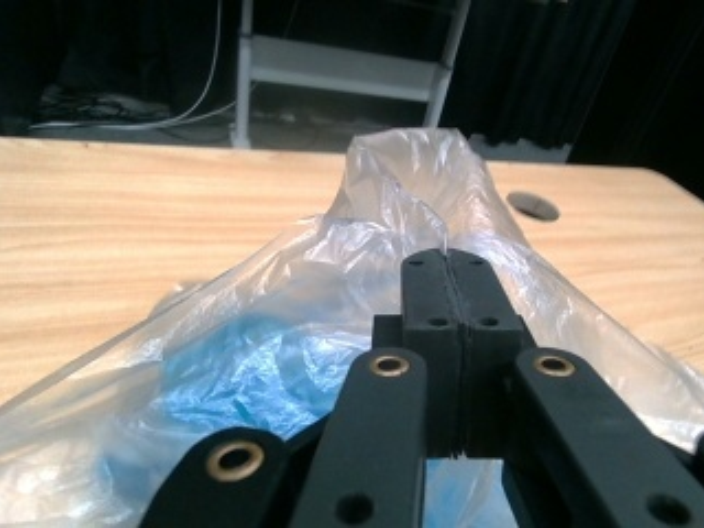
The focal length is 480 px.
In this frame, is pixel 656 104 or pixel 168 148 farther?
pixel 656 104

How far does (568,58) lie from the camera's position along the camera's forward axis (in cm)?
212.3

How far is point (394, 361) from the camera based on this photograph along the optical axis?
7.3 centimetres

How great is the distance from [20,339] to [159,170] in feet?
0.531

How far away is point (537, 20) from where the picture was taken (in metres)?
1.917

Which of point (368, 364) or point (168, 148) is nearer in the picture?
point (368, 364)

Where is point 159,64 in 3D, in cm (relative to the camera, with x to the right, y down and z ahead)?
(-67.5, -70.3, 174.6)

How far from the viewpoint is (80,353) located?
0.717 feet

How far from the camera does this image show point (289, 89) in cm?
196.0

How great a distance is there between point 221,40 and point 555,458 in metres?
1.861

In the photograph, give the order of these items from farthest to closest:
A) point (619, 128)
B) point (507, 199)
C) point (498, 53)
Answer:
point (498, 53) → point (619, 128) → point (507, 199)

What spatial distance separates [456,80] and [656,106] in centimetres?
95.9

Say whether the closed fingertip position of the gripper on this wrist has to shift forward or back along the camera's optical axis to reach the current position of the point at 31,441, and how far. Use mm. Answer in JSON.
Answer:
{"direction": "forward", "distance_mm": 62}

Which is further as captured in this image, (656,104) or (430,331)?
(656,104)

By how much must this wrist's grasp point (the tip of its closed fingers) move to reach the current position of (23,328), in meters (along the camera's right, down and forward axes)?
(-0.165, 0.021, 0.112)

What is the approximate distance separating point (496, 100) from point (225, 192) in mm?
2075

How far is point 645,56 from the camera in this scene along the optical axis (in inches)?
47.21

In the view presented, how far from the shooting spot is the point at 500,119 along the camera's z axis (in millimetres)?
2180

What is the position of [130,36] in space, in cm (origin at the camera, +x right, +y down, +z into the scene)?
(-75.5, -78.3, 170.6)

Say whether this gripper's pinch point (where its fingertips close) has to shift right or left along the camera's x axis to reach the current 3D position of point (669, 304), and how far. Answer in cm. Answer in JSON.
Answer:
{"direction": "right", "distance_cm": 21.5}

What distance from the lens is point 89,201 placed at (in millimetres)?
306

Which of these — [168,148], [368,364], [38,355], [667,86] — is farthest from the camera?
[667,86]

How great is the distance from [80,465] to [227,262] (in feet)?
0.446

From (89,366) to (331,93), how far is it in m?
1.959

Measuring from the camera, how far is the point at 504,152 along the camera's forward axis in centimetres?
221.9

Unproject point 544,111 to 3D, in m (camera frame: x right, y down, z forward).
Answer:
(0.932, -0.740, 2.232)

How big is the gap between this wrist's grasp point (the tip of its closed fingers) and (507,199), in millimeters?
333
